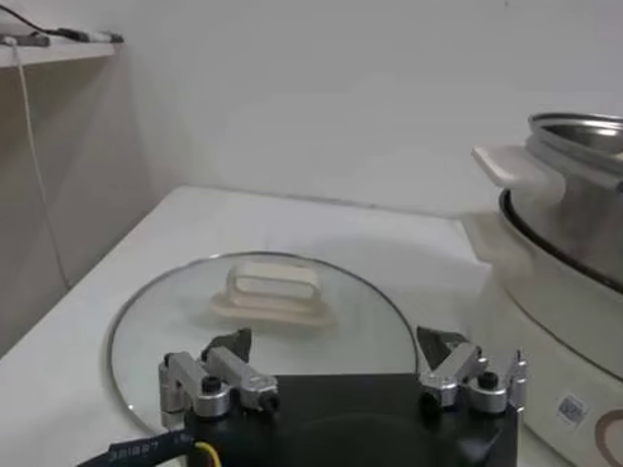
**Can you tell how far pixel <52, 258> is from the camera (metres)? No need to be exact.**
0.80 m

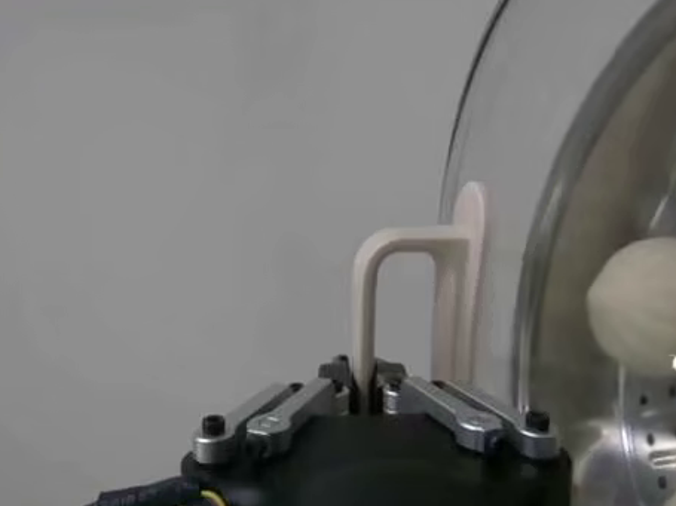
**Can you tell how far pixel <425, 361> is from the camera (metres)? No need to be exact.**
0.57 m

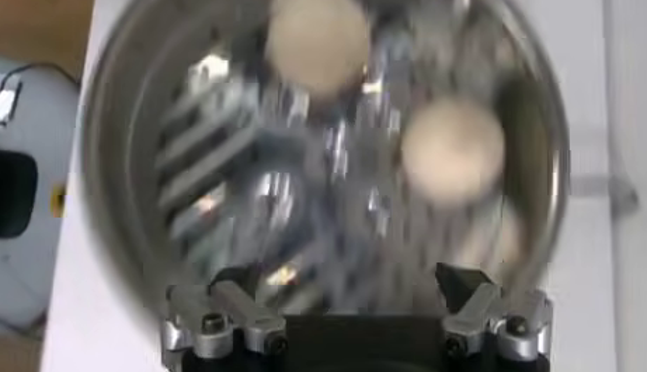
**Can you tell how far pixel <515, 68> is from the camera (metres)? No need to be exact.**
0.30 m

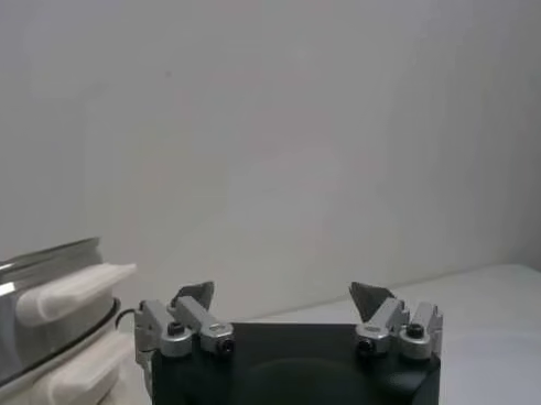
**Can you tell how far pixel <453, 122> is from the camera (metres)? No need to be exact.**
0.59 m

